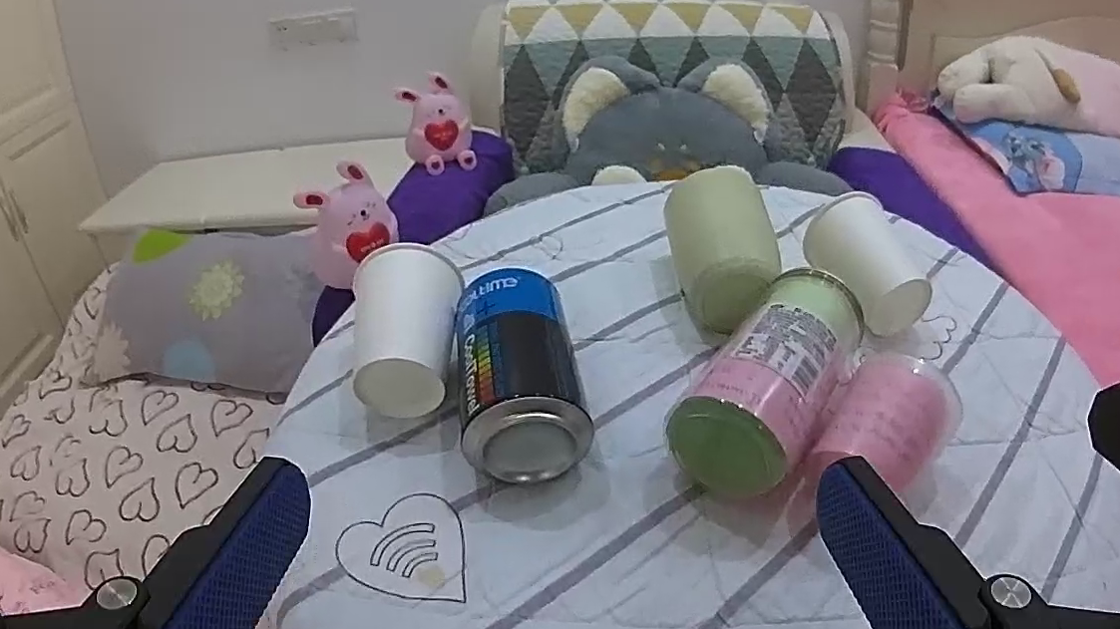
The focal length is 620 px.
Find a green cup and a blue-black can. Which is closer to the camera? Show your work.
Green cup: pixel (723, 243), depth ≈ 38.1 cm
Blue-black can: pixel (519, 378), depth ≈ 28.6 cm
Compare the depths: 28.6 < 38.1
Answer: blue-black can
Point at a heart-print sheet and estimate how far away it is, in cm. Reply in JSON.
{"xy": [105, 468], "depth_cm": 81.8}
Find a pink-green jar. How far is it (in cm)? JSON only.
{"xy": [758, 393], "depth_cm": 26.3}
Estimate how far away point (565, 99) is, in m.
1.061
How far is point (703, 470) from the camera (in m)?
0.285
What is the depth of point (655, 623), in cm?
23.2
